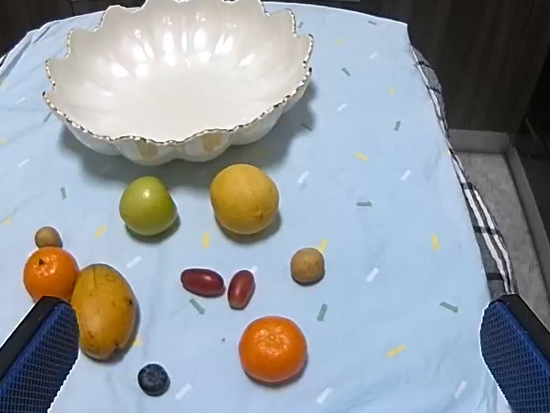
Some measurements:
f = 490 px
<question>If the green apple slid sideways at a constant speed, which way, left or right, would get it out of the photo sooner?
1. right 2. left</question>
<answer>2</answer>
<question>Would the claim 'the yellow round fruit at [243, 195] sits to the left of the dark berry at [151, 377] from the camera's view' be accurate?
1. yes 2. no</question>
<answer>2</answer>
<question>Which direction, right or left as seen in the image, should the green apple be nudged to get it farther from the yellow round fruit at [243, 195]?
1. right 2. left</question>
<answer>2</answer>
